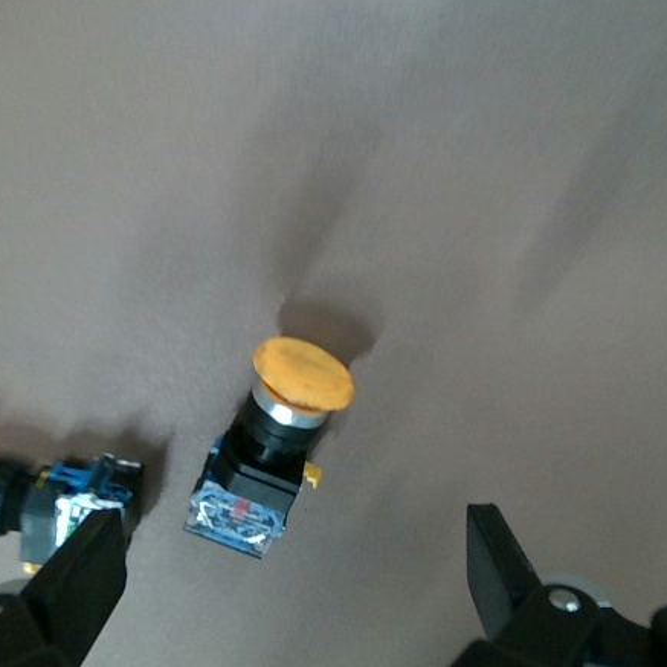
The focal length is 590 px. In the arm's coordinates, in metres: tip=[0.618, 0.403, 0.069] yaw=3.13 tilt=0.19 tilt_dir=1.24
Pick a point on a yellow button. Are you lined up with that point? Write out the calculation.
Yellow button: at (270, 438)
Where the gripper would land: (310, 434)
Gap right in the image ≈ -0.014 m
Gap up in the image ≈ -0.002 m
Image right, in the arm's axes = (cos(yaw), sin(yaw)) = (cos(3.13), sin(3.13)) = (-1.000, 0.012)
Image up, in the arm's axes = (-sin(yaw), cos(yaw)) = (-0.012, -1.000)
Move = gap right × image right + gap up × image up = -0.014 × (-1.000, 0.012) + (-0.002) × (-0.012, -1.000) = (0.014, 0.002) m
New position = tip + move = (0.618, 0.403) + (0.014, 0.002) = (0.632, 0.405) m
Length of the move = √(0.014² + 0.002²) = 0.014 m
Lined up (within 0.02 m)? 0.014 < 0.02, so yes
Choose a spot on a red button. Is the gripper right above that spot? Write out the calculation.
Red button: at (9, 493)
Where the gripper would land: (310, 434)
Gap right in the image ≈ -0.116 m
Gap up in the image ≈ -0.029 m
Image right, in the arm's axes = (cos(yaw), sin(yaw)) = (cos(3.13), sin(3.13)) = (-1.000, 0.012)
Image up, in the arm's axes = (-sin(yaw), cos(yaw)) = (-0.012, -1.000)
Move = gap right × image right + gap up × image up = -0.116 × (-1.000, 0.012) + (-0.029) × (-0.012, -1.000) = (0.116, 0.028) m
New position = tip + move = (0.618, 0.403) + (0.116, 0.028) = (0.734, 0.431) m
Length of the move = √(0.116² + 0.028²) = 0.119 m
Lined up (within 0.02 m)? 0.119 ≥ 0.02, so no
